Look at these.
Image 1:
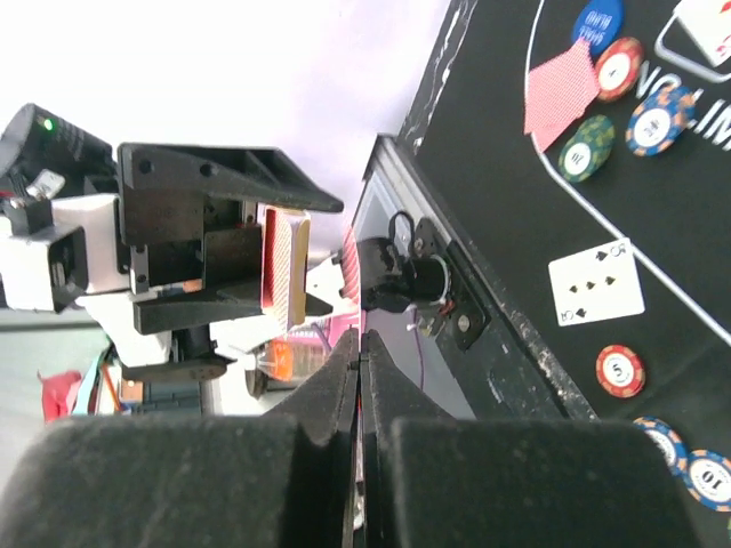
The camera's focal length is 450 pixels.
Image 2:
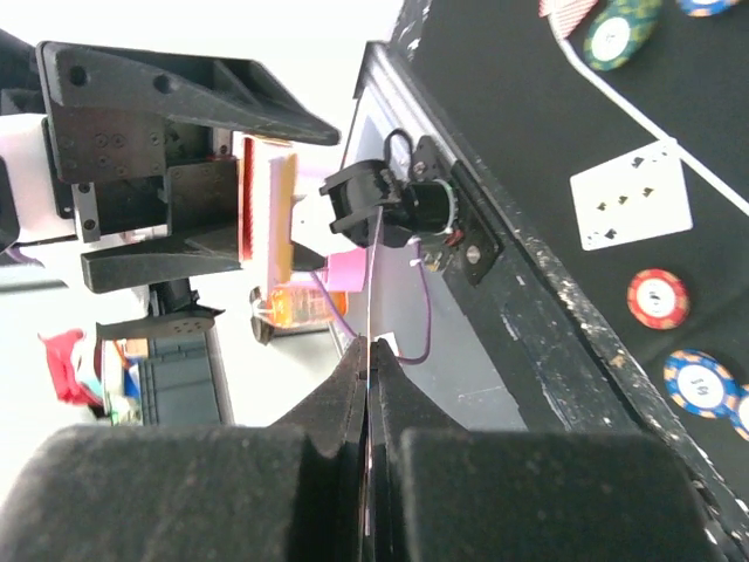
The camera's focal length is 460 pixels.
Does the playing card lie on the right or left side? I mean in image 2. right
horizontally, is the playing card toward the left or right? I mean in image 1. right
